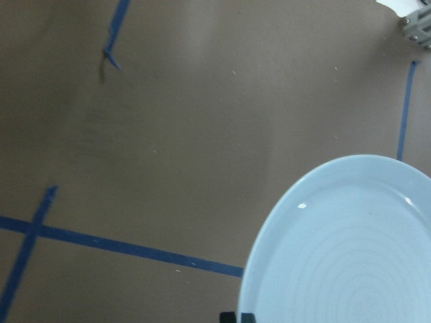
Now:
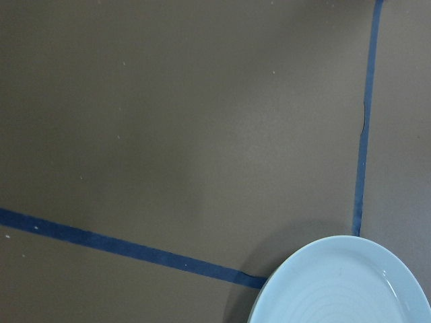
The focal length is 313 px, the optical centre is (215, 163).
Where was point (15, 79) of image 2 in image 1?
[177, 166]
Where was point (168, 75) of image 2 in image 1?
[268, 150]
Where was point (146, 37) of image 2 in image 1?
[253, 123]
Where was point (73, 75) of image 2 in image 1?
[210, 158]
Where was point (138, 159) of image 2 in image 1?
[253, 214]
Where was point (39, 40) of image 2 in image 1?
[188, 135]
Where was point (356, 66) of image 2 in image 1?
[393, 126]
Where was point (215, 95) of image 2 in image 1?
[298, 162]
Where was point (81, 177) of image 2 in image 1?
[221, 230]
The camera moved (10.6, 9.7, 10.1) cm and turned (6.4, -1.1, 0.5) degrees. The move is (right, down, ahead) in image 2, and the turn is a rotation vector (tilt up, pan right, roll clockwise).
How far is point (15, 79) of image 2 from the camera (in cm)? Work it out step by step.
In image 1: (177, 166)
Lens distortion: small
With the camera's turn undone = (177, 166) rotated by (-6.4, 1.1, -0.5) degrees = (183, 201)
Disparity in x = 183 - 15 = 168 px
Pixels from centre = 183 - 215 = -32 px
Depth = (focal length * move right - pixels from centre * move ahead) / disparity = (313 * 10.6 - (-32) * 10.1) / 168 = (3317.8 - (-323.2)) / 168 = 3641 / 168 = 21.7 cm
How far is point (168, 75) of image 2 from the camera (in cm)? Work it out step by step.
In image 1: (268, 150)
Lens distortion: small
With the camera's turn undone = (268, 150) rotated by (-6.4, 1.1, -0.5) degrees = (274, 185)
Disparity in y = 185 - 75 = 110 px
Pixels from centre = 185 - 163 = 22 px
Depth = (focal length * move down - pixels from centre * move ahead) / disparity = (313 * 9.7 - 22 * 10.1) / 110 = (3036.1 - 222.2) / 110 = 2813.9 / 110 = 25.6 cm
